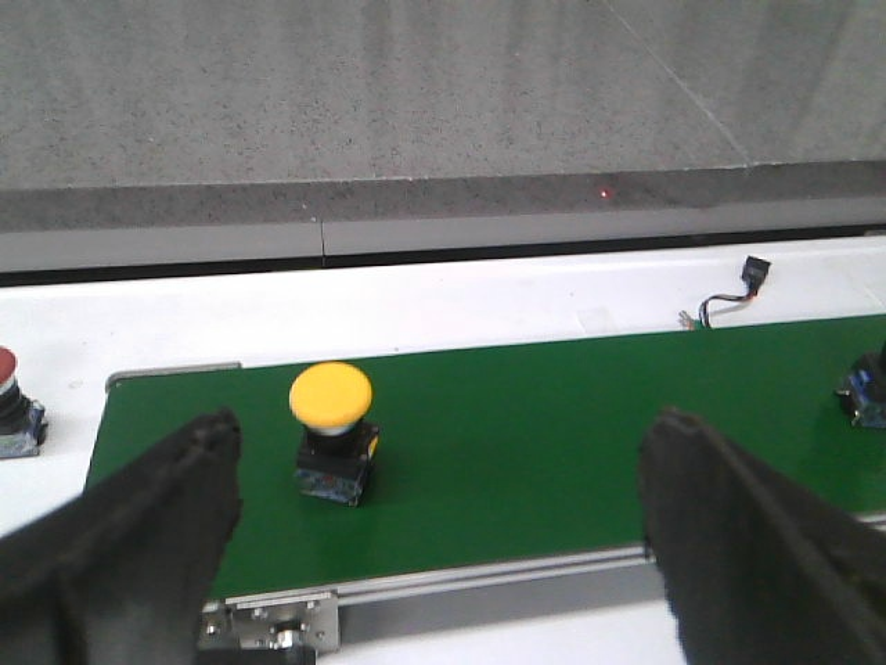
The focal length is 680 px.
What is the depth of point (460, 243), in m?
0.62
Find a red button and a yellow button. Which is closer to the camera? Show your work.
Red button: at (7, 360), depth ~ 41.2 cm
Yellow button: at (330, 395), depth ~ 32.4 cm
Compare the depths: 32.4 < 41.2
Answer: yellow button
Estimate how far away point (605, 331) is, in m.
0.56
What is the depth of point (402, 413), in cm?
40.3
